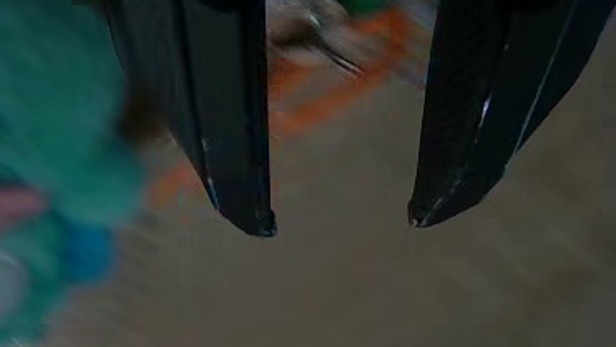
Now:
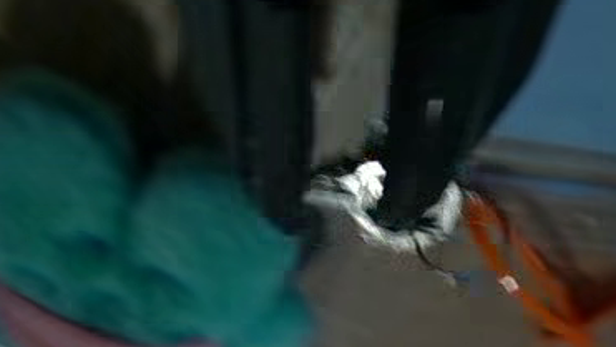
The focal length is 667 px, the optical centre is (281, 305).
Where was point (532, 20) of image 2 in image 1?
on the gripper
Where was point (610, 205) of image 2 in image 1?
hidden
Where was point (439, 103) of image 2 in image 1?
on the gripper
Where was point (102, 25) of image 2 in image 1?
out of view
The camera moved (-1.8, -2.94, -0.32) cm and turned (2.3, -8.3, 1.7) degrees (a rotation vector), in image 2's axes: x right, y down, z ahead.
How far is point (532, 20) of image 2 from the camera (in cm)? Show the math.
In image 1: it moves with the camera, so can't triangulate
Depth by eye ≈ 6.7 cm
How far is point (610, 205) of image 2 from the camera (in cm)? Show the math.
In image 1: hidden, so can't triangulate
Depth by eye ≈ 14.0 cm
